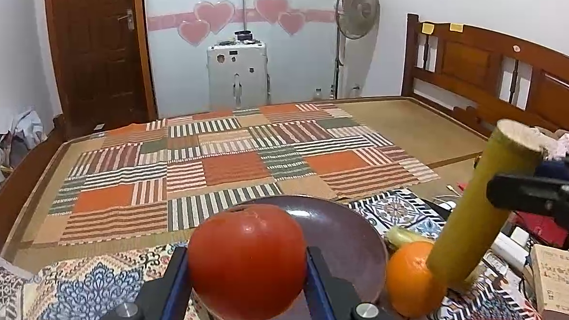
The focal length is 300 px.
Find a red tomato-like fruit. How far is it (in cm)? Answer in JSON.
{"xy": [246, 254], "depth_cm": 9.4}
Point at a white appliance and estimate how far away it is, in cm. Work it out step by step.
Pixel: (238, 80)
Endpoints: (209, 76), (267, 72)
Size in the image = √((267 - 209)² + (76 - 72)²) = 58 px
True size ≈ 35.2 cm
Depth = focal length × true size / size in the image = 300 × 35.2 / 58 = 182.1 cm
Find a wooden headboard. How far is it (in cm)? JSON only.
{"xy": [465, 61], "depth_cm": 107.7}
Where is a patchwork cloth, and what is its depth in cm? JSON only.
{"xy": [161, 176], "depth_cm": 84.6}
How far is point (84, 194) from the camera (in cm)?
77.6
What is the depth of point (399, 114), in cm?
127.8
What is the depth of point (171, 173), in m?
0.86
